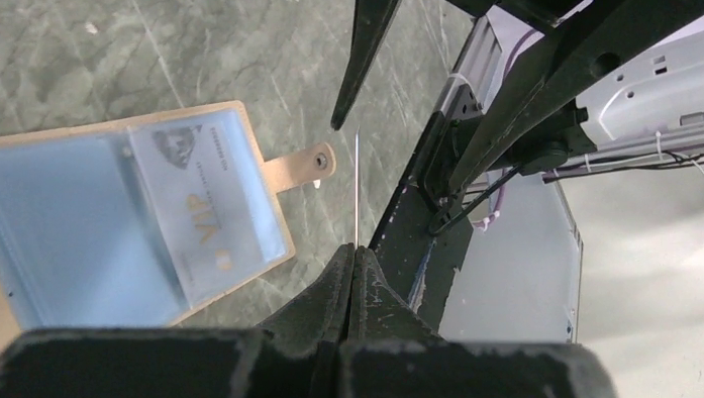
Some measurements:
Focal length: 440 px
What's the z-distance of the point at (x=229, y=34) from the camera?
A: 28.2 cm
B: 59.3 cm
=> A: 28.2 cm
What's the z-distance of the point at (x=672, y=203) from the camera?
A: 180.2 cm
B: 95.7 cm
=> B: 95.7 cm
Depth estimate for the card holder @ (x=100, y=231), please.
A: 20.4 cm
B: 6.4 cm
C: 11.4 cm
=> A: 20.4 cm
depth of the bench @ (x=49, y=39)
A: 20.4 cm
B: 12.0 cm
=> A: 20.4 cm
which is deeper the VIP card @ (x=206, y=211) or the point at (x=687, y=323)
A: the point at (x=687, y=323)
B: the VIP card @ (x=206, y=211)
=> A: the point at (x=687, y=323)
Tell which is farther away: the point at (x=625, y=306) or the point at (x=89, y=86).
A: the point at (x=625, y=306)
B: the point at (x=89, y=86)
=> A: the point at (x=625, y=306)
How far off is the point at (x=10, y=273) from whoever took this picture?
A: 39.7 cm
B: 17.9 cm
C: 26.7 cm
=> B: 17.9 cm
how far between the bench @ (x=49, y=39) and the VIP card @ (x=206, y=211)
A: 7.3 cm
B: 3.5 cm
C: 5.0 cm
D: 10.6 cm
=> D: 10.6 cm
